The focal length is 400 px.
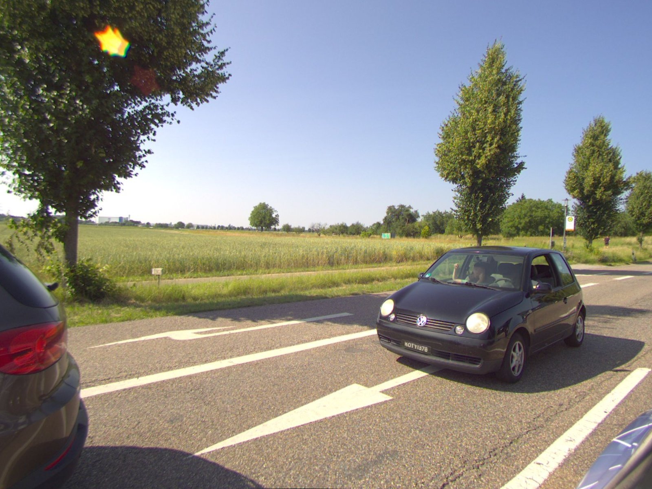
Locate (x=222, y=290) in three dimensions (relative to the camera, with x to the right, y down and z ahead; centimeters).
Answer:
(-297, 127, 1145)

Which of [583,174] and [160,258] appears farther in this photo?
[583,174]

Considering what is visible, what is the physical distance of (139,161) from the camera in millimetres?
9447

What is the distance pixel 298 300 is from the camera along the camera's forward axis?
9.93m

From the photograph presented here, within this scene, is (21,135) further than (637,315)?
No

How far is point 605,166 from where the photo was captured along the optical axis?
33.4 m

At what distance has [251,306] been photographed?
8950 millimetres

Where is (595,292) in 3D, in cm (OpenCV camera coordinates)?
(793, 137, 1248)

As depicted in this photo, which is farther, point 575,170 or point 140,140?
point 575,170

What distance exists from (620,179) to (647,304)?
1113 inches

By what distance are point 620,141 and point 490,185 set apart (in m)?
20.8

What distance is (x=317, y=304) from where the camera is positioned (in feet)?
30.6

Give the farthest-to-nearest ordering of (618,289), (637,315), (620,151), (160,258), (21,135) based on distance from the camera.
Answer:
(620,151) → (160,258) → (618,289) → (637,315) → (21,135)

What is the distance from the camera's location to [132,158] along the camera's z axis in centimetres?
902

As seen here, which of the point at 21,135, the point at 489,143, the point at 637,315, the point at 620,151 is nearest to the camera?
the point at 21,135

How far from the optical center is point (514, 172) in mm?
21692

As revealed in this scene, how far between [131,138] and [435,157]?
17101 mm

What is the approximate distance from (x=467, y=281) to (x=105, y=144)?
26.3 feet

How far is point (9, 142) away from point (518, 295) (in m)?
9.37

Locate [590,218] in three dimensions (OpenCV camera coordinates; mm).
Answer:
(21768, -2049, 34832)

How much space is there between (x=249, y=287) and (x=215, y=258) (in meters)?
5.77

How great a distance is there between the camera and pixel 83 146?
8.42 metres

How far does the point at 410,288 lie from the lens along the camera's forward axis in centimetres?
532
